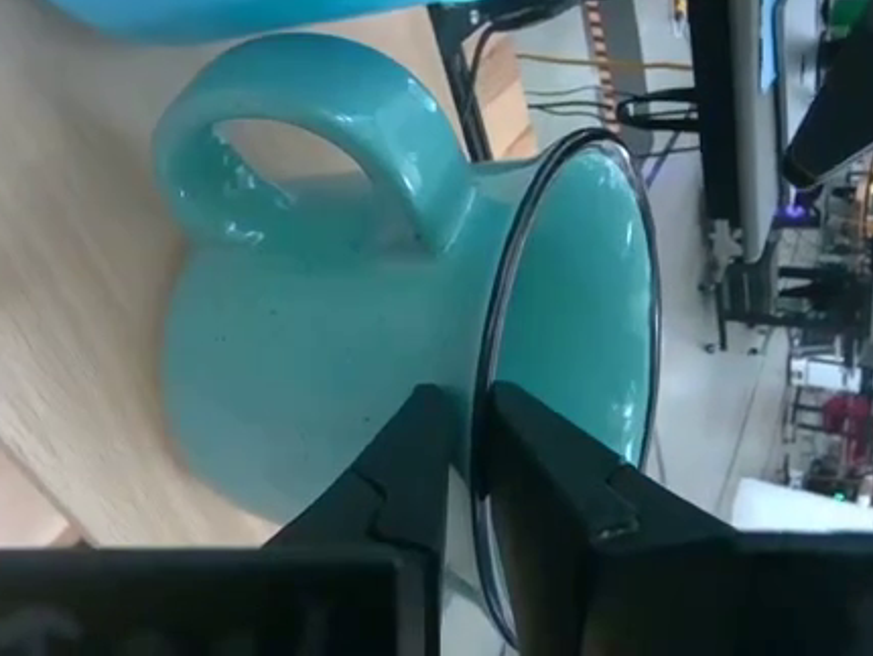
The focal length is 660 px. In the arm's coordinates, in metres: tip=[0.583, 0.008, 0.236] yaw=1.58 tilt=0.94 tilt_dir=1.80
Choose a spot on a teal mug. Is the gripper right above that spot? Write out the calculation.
Teal mug: pixel (336, 289)
Where the gripper would land: (343, 376)
Gap right in the picture: about 0.011 m
Gap up in the picture: about 0.014 m
Picture right, in the arm's axes = (cos(yaw), sin(yaw)) = (cos(1.58), sin(1.58)) = (-0.009, 1.000)
Picture up, in the arm's axes = (-sin(yaw), cos(yaw)) = (-1.000, -0.009)
Move = gap right * picture right + gap up * picture up = 0.011 * (-0.009, 1.000) + 0.014 * (-1.000, -0.009) = (-0.014, 0.011) m
Target = tip + move = (0.583, 0.008) + (-0.014, 0.011) = (0.569, 0.019) m
Length of the move = sqrt((-0.014)^2 + 0.011^2) = 0.018 m
Lined up (within 0.02 m)? 0.018 < 0.02, so yes
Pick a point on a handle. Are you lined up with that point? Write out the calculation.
Handle: pixel (307, 80)
Where the gripper would land: (343, 376)
Gap right in the picture: about -0.005 m
Gap up in the picture: about 0.053 m
Picture right, in the arm's axes = (cos(yaw), sin(yaw)) = (cos(1.58), sin(1.58)) = (-0.009, 1.000)
Picture up, in the arm's axes = (-sin(yaw), cos(yaw)) = (-1.000, -0.009)
Move = gap right * picture right + gap up * picture up = -0.005 * (-0.009, 1.000) + 0.053 * (-1.000, -0.009) = (-0.053, -0.005) m
Target = tip + move = (0.583, 0.008) + (-0.053, -0.005) = (0.530, 0.003) m
Length of the move = sqrt((-0.053)^2 + (-0.005)^2) = 0.053 m
Lined up (within 0.02 m)? 0.053 >= 0.02, so no
